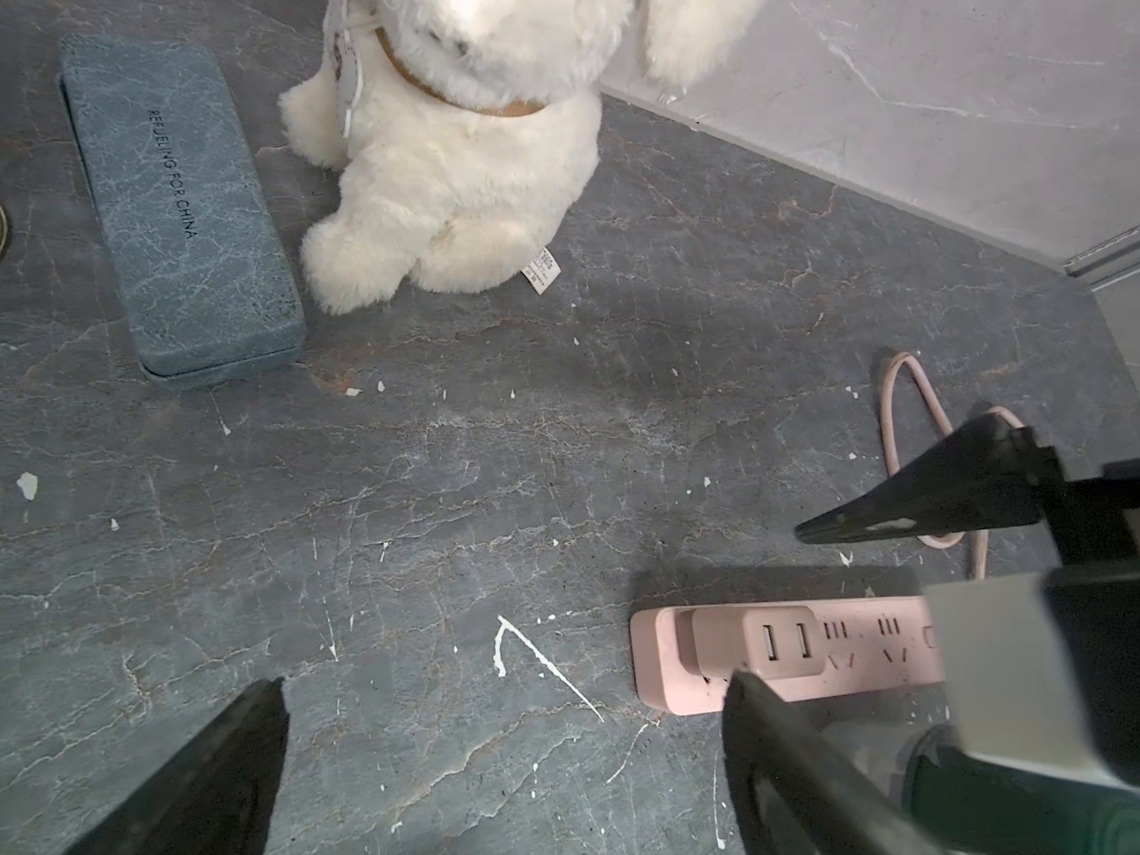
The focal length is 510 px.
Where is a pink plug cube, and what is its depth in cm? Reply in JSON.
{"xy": [756, 644], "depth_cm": 20.7}
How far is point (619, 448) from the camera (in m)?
0.303
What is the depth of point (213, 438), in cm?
23.0
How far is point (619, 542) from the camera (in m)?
0.283
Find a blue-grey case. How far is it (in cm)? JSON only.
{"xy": [181, 215], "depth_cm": 22.4}
